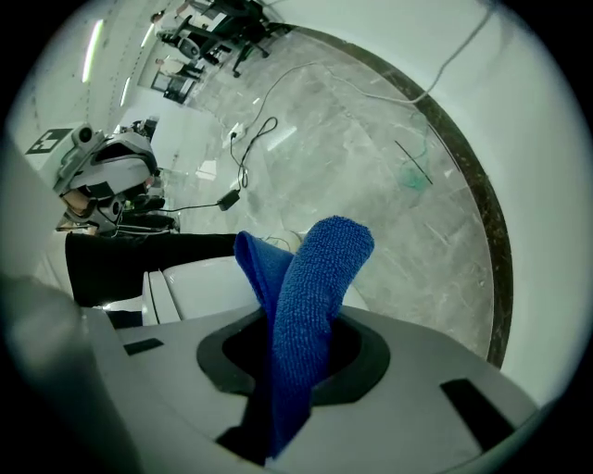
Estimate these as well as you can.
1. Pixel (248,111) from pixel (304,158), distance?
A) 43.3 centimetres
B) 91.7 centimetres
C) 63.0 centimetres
C
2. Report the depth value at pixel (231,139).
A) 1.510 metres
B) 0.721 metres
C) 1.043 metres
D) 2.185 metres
B
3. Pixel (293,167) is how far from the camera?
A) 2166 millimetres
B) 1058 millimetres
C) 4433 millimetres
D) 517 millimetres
D
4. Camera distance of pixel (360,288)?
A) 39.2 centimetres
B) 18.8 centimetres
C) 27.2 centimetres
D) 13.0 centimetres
A
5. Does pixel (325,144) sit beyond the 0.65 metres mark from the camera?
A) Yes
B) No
B
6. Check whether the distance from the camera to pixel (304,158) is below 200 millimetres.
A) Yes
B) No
B
